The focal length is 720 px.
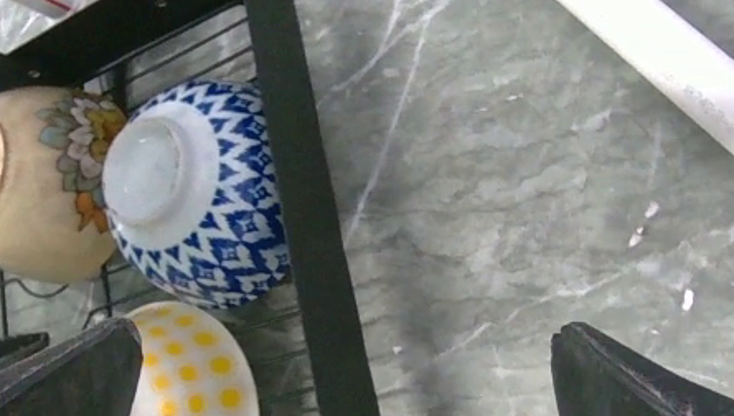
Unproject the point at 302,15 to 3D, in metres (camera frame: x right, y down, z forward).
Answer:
(-0.035, -0.104, 0.396)

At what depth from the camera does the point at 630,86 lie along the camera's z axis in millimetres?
306

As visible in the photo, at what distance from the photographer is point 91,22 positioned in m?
0.382

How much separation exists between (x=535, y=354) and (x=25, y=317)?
0.335 metres

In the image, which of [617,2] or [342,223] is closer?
[617,2]

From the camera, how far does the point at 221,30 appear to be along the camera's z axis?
0.416 metres

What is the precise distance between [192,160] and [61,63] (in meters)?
0.157

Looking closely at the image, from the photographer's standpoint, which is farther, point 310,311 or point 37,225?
point 37,225

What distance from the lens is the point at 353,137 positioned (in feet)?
1.207

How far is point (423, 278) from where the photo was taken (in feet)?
1.105

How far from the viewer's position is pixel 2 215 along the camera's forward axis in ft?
1.162

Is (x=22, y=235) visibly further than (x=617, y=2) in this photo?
Yes

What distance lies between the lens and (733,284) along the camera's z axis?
0.901ft

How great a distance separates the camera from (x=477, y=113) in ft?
1.109

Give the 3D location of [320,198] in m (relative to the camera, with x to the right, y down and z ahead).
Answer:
(-0.022, -0.004, 0.343)

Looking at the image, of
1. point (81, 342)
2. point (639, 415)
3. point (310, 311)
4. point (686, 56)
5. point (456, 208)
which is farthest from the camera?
point (456, 208)

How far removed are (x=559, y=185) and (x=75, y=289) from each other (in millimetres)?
304

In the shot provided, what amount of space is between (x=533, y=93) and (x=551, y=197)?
0.049 meters

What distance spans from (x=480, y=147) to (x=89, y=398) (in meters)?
0.241

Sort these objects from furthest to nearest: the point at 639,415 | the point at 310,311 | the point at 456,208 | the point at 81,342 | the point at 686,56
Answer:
the point at 456,208
the point at 310,311
the point at 686,56
the point at 81,342
the point at 639,415

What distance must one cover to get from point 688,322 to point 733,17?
12.5 cm

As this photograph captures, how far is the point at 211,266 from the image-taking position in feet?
1.047

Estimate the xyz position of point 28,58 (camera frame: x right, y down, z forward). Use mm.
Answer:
(-187, -82, 399)
